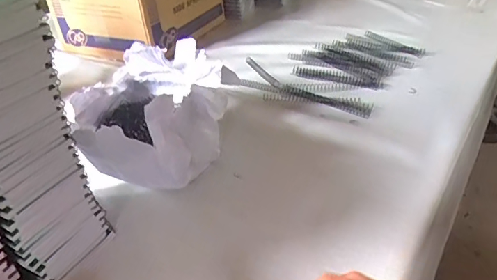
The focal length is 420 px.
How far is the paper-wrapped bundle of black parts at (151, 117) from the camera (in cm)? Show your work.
Opposite edges: (68, 101), (227, 101)
True size ≈ 22.5 cm
Size in pixels = 227 − 68 = 159 px
Distance = focal length × true size ÷ size in pixels = 420 × 22.5 ÷ 159 = 59.4 cm
